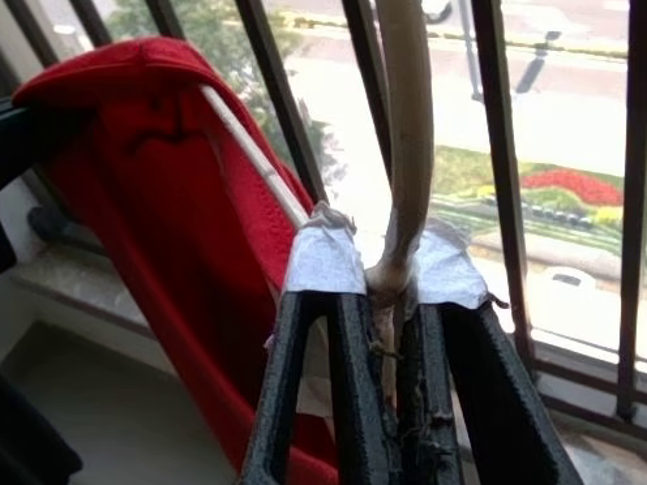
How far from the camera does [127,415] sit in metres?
1.673

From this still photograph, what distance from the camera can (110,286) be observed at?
1.507 m

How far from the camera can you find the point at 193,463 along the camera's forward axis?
1559 millimetres

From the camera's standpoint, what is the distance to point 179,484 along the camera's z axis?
5.055 feet
